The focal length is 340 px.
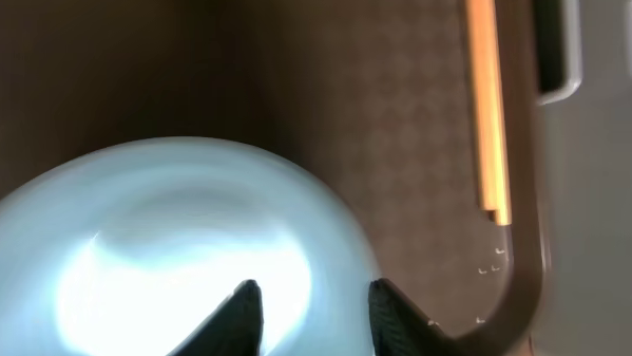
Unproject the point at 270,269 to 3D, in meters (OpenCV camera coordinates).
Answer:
(-0.018, 0.036, 0.135)

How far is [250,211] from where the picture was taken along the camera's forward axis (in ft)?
0.43

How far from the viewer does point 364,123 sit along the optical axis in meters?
0.16

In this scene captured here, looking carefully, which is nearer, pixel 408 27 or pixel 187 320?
pixel 187 320

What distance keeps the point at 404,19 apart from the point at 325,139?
0.07 metres

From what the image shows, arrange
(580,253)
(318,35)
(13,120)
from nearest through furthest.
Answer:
(13,120) → (318,35) → (580,253)

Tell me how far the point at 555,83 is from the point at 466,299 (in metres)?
0.12

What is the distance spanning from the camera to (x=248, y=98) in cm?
14.6

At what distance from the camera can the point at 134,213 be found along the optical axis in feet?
0.39

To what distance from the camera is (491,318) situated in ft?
0.63

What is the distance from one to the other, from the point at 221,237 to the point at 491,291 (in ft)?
0.50

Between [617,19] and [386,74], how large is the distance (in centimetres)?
9.8

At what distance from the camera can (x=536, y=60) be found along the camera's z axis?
0.18m

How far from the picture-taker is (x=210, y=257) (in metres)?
0.13

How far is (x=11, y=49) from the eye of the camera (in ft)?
0.39

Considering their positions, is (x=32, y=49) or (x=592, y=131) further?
(x=592, y=131)

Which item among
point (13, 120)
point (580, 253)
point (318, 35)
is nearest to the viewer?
point (13, 120)

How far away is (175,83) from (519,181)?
180 mm

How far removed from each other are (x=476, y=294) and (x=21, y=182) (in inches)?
8.48

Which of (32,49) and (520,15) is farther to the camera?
(520,15)

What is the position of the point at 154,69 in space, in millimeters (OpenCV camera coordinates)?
(-64, -43, 134)

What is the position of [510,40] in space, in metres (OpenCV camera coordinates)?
(0.102, -0.072, 0.179)

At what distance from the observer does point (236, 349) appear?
0.08 meters
